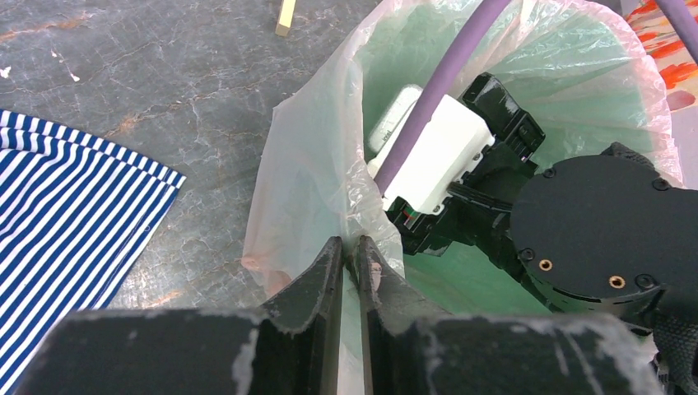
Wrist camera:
1. from the fingertips, is the trash bag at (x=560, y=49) under 100 mm away
No.
2. is the blue-and-white striped cloth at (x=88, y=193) on the gripper's right side
No.
3. 200 mm forward along the gripper axis — would that still leave it short of the blue-and-white striped cloth?
No.
